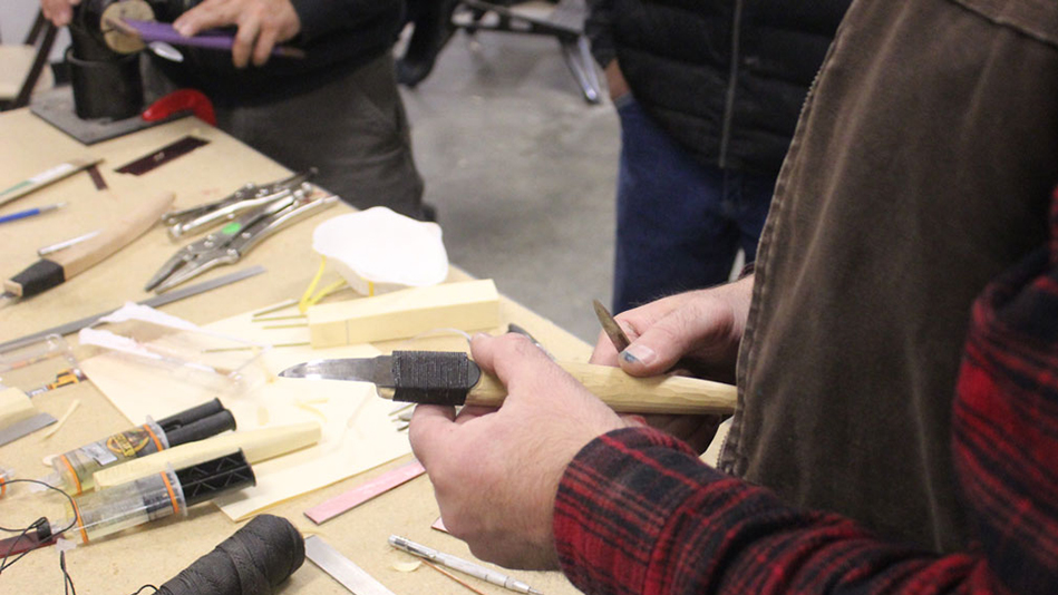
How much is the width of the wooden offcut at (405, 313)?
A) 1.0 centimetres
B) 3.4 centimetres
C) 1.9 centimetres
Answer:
B
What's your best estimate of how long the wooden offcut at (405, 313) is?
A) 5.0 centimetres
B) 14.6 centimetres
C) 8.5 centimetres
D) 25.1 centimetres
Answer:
B
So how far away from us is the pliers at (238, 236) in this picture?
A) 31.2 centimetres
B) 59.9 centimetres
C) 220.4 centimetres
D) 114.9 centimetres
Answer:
D
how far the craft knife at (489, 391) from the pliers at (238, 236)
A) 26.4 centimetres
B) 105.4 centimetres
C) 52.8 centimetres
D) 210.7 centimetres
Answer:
C
